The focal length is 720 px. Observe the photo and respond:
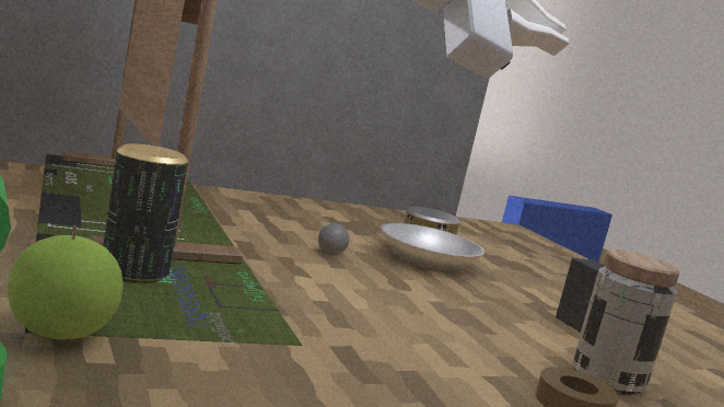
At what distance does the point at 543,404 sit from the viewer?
608 millimetres

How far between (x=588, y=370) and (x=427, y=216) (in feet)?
1.55

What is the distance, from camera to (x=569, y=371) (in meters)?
0.64

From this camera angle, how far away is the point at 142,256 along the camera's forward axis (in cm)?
66.3

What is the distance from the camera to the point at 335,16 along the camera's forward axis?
1.41 meters

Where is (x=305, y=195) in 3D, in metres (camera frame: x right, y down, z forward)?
(-0.117, -0.017, 1.488)

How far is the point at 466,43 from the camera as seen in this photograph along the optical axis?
0.47 meters

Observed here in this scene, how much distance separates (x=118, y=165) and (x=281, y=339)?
0.721 ft

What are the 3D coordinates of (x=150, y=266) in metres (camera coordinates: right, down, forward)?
(-0.199, 0.059, 0.670)

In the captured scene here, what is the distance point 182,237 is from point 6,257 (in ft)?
0.72

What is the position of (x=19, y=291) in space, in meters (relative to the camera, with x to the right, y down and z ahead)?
(-0.239, 0.062, 0.494)

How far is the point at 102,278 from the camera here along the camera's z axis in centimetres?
51.0

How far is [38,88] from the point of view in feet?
4.07

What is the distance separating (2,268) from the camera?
0.63 m

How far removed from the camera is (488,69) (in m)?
0.49
